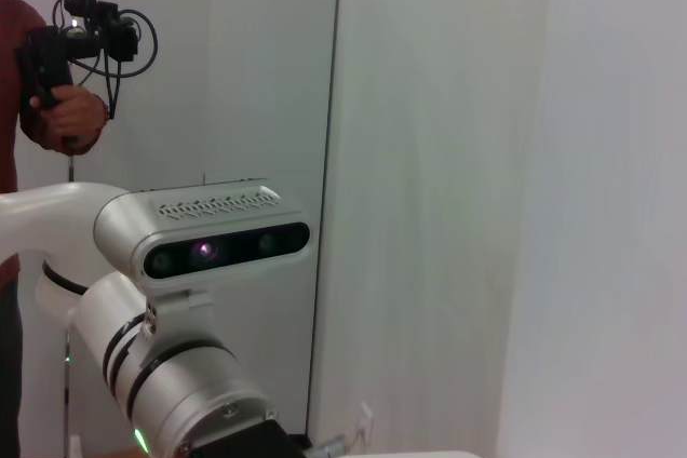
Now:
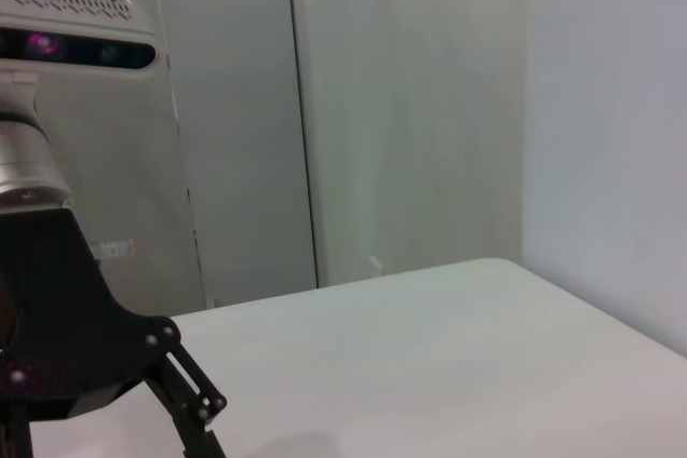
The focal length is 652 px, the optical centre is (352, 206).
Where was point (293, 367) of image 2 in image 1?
out of view
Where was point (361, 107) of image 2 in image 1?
[375, 254]
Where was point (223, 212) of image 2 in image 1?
[226, 329]
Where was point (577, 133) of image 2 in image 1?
[554, 354]
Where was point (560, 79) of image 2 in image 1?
[543, 299]
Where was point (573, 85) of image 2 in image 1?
[553, 309]
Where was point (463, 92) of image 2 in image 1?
[469, 266]
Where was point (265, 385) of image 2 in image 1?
out of view
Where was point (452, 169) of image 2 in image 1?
[450, 336]
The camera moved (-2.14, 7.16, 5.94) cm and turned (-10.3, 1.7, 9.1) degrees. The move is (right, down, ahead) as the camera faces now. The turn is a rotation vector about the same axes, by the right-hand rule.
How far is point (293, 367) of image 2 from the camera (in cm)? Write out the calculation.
Same point in image 1: out of view, so can't triangulate
Estimated depth ≈ 57.4 cm
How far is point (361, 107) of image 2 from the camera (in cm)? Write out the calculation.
Same point in image 1: (375, 254)
Lens distortion: small
With the camera's turn undone = (375, 254) rotated by (10.3, -1.7, -9.1) degrees = (354, 134)
Shift in y = 134 − 107 = 27 px
Pixels from centre = 134 − 206 = -72 px
Depth = (focal length × move down − pixels from centre × move ahead) ÷ shift = (652 × 7.16 − (-72) × 5.94) ÷ 27 = (4668.32 − (-427.68)) ÷ 27 = 5096 ÷ 27 = 188.7 cm
